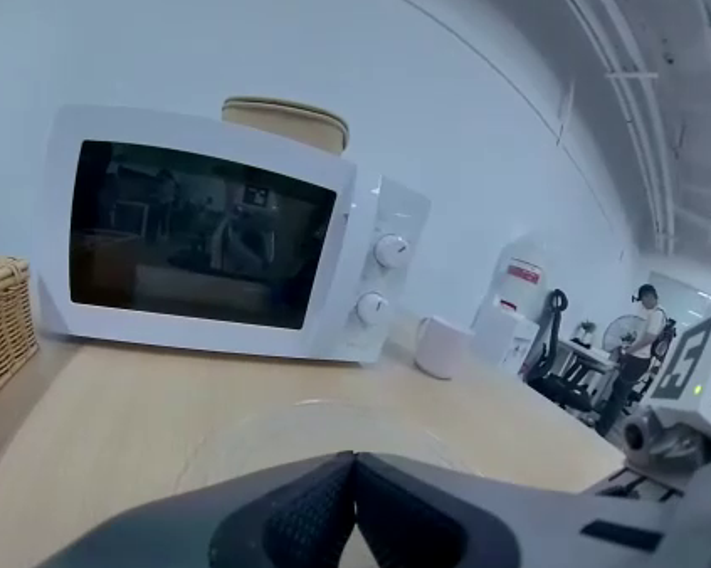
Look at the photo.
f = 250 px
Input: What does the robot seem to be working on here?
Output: Possibly handling the clear plate near the microwave.
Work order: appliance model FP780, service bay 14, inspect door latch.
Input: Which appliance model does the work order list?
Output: Model FP780.
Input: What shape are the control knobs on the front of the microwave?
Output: The knobs are round.
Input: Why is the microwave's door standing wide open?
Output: It isn't; the door is closed.
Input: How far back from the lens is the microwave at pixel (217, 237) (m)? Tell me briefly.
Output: The depth is 0.246 m.
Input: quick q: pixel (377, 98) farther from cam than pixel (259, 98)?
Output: yes
